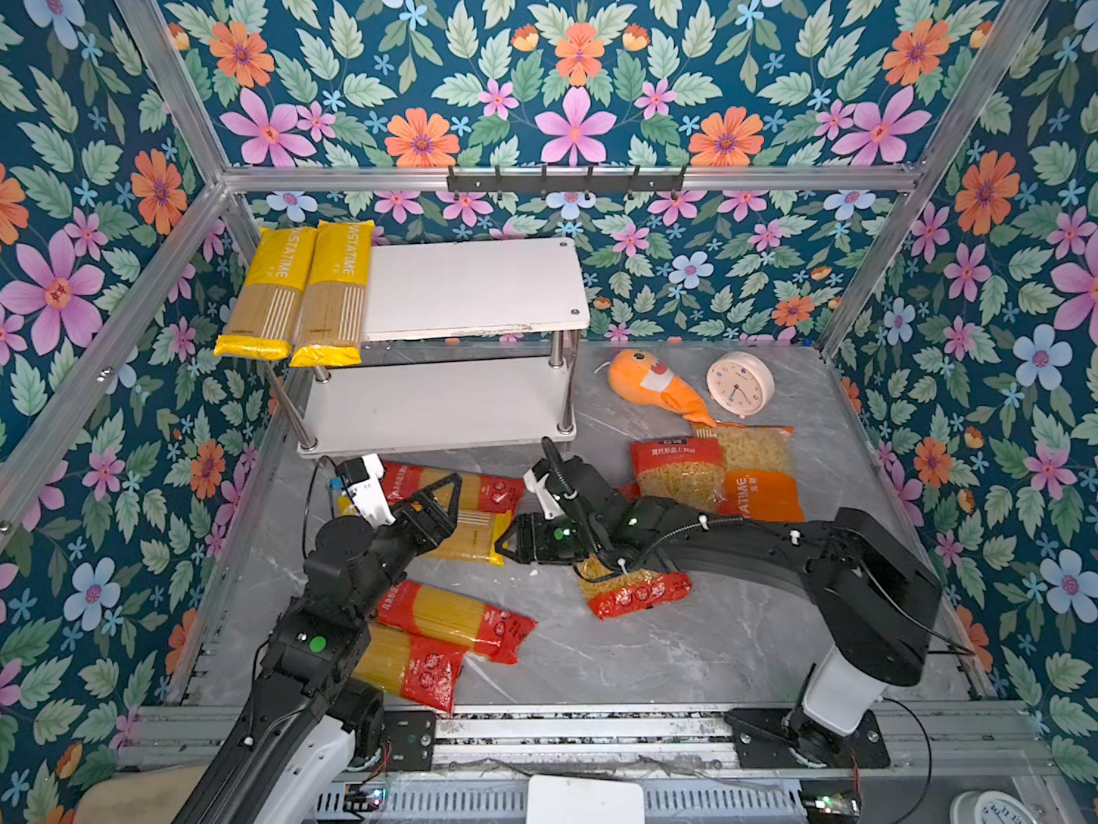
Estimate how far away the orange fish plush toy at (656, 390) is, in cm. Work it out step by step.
Opposite edges: (612, 354), (701, 426)
Real size ≈ 21.9 cm
Size in pixels = √((701 − 612)² + (426 − 354)²) = 114 px
Focal length ≈ 550 px
Distance = focal length × real size ÷ size in pixels = 550 × 21.9 ÷ 114 = 105.7 cm
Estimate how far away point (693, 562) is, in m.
0.591
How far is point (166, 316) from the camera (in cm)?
85.3
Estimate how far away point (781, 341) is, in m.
1.260
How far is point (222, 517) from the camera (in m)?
1.011
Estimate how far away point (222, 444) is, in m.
1.004
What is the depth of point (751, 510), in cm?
92.9
